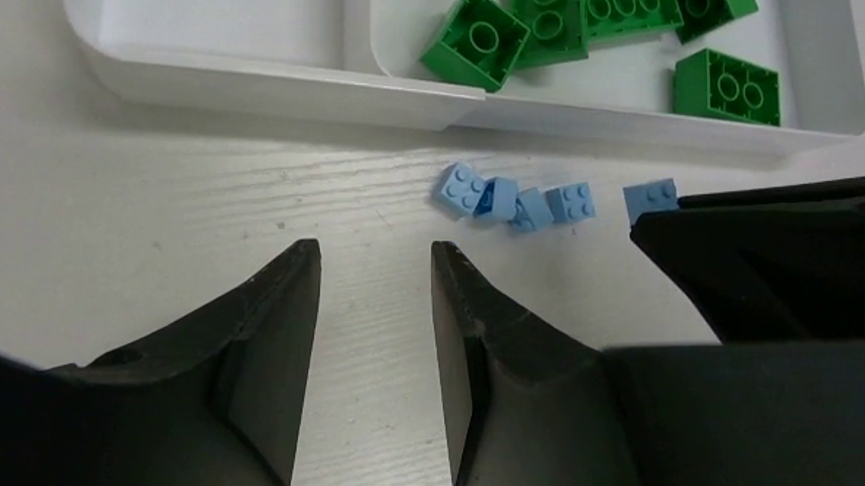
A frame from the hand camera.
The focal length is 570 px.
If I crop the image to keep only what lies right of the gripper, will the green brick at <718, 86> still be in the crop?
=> Yes
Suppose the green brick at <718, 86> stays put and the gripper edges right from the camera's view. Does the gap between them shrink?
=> Yes
